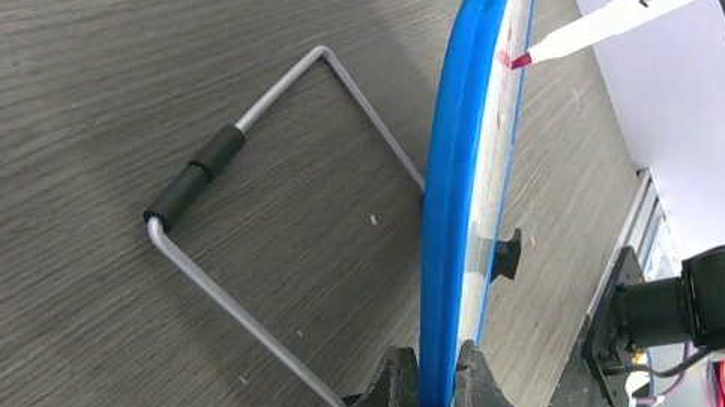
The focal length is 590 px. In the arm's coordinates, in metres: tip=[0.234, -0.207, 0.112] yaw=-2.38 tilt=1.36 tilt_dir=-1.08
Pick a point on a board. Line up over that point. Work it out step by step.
Board: pixel (479, 90)
Where the gripper would land: (209, 401)
Gap right in the picture ≈ -0.049 m (measured in the arm's xy plane; from this camera angle, the point appears right of the landing spot)
Gap up in the picture ≈ 0.029 m
Picture right, in the arm's axes = (cos(yaw), sin(yaw)) = (cos(-2.38), sin(-2.38)) = (-0.724, -0.690)
Picture up, in the arm's axes = (-sin(yaw), cos(yaw)) = (0.690, -0.724)
Move = gap right × picture right + gap up × picture up = -0.049 × (-0.724, -0.690) + 0.029 × (0.690, -0.724) = (0.055, 0.013) m
Goal = tip + move = (0.234, -0.207) + (0.055, 0.013) = (0.289, -0.194) m
Distance to move = √(0.055² + 0.013²) = 0.057 m
Already lined up (within 0.02 m)? 0.057 ≥ 0.02, so no
